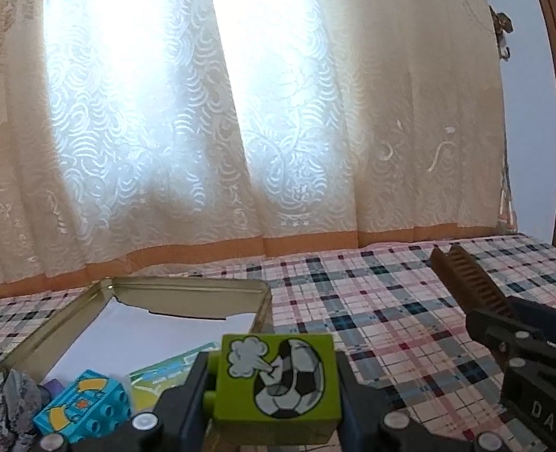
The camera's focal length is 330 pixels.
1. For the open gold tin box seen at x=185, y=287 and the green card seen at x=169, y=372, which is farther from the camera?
the open gold tin box
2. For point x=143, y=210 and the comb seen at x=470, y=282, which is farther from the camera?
point x=143, y=210
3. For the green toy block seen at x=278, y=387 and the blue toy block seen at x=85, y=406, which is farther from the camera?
the blue toy block
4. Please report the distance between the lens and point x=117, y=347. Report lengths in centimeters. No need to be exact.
approximately 26 centimeters
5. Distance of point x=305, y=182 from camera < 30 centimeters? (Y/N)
N
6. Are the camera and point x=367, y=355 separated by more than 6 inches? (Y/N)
Y
